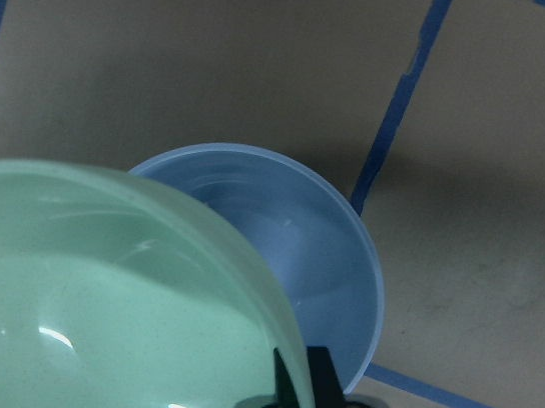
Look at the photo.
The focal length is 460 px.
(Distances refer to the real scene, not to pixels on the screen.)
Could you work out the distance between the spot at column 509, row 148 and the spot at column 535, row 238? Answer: 0.057 m
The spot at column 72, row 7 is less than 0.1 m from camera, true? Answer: no
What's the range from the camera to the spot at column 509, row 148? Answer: 0.269 m
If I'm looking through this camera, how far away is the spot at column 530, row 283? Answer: 0.282 m
